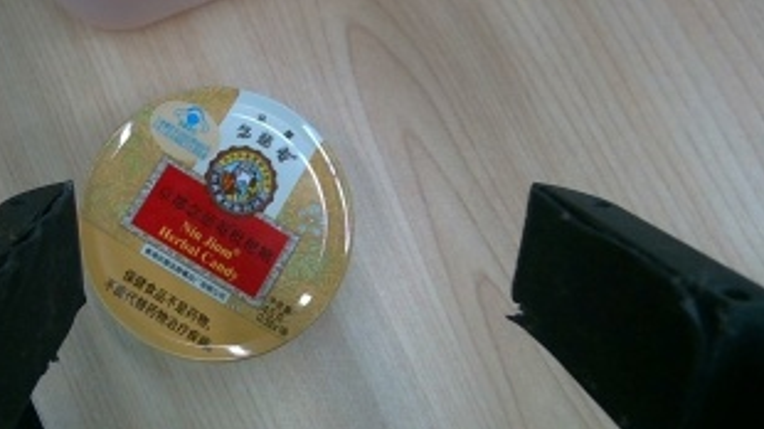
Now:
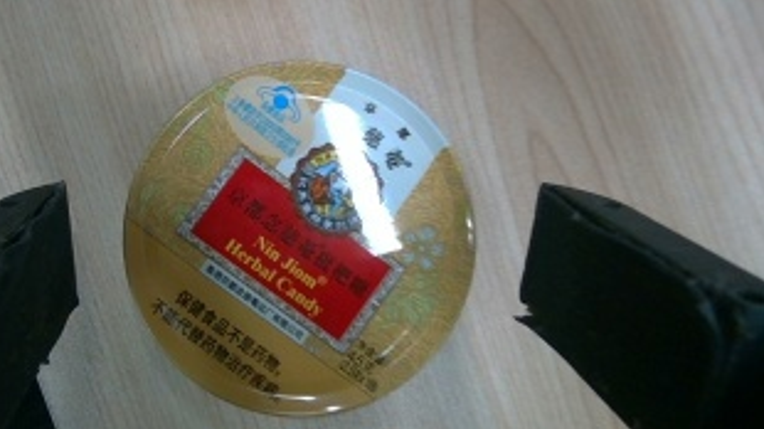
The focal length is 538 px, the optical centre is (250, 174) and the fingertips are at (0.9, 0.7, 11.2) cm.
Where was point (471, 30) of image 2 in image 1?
[348, 57]
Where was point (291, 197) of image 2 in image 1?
[206, 190]
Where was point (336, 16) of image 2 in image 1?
[240, 54]
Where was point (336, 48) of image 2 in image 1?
[242, 79]
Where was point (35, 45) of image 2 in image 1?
[2, 97]
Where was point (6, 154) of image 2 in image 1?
out of view
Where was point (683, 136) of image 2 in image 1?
[524, 124]
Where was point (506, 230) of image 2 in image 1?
[392, 209]
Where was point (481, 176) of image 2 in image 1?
[368, 167]
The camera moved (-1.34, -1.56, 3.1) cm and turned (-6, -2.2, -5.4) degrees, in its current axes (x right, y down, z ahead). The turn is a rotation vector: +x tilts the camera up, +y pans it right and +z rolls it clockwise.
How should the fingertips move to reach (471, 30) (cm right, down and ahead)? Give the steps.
Match in image 1: (348, 57)
Lens distortion: small
Without the rotation = (348, 57) rotated by (6, 2.2, 5.4) degrees = (386, 6)
Disparity in x = 386 - 471 = -85 px
Pixels from centre = 386 - 250 = 136 px
Depth = (focal length * move right - pixels from centre * move ahead) / disparity = (538 * (-1.34) - 136 * 3.1) / (-85) = (-720.92 - 421.6) / (-85) = -1142.52 / (-85) = 13.4 cm
Right of the camera = (x - centre x) * depth / focal length = (471 - 250) * 13.4 / 538 = 5.5 cm
Down from the camera = (y - centre y) * depth / focal length = (30 - 174) * 13.4 / 538 = -3.6 cm
Offset = (right, down, depth) - fingertips = (5.5, -3.6, 13.4) - (0.9, 0.7, 11.2) = (4.6, -4.3, 2.2) cm
Between the fingers? no
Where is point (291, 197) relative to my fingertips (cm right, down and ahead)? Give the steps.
Match in image 1: (206, 190)
Lens distortion: small
Without the rotation = (206, 190) rotated by (6, 2.2, 5.4) degrees = (228, 130)
Disparity in y = 130 - 197 = -67 px
Pixels from centre = 130 - 174 = -44 px
Depth = (focal length * move down - pixels from centre * move ahead) / disparity = (538 * (-1.56) - (-44) * 3.1) / (-67) = (-839.28 - (-136.4)) / (-67) = -702.88 / (-67) = 10.5 cm
Right of the camera = (x - centre x) * depth / focal length = (291 - 250) * 10.5 / 538 = 0.8 cm
Down from the camera = (y - centre y) * depth / focal length = (197 - 174) * 10.5 / 538 = 0.4 cm
Offset = (right, down, depth) - fingertips = (0.8, 0.4, 10.5) - (0.9, 0.7, 11.2) = (-0.1, -0.3, -0.7) cm
Between the fingers? yes
